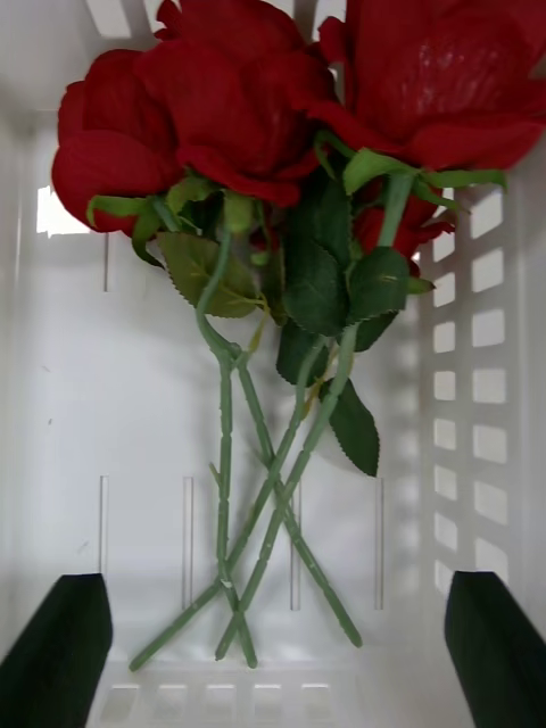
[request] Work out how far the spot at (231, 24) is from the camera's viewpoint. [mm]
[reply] Its depth is about 152 mm.
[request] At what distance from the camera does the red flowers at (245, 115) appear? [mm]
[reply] Roughly 155 mm from the viewpoint.
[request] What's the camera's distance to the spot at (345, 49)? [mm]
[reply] Its depth is about 147 mm.
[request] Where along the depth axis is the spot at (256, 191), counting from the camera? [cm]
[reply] Depth: 16.7 cm.
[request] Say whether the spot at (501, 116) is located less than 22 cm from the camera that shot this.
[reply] yep
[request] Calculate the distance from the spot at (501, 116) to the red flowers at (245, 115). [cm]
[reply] About 8.3 cm, straight-line.
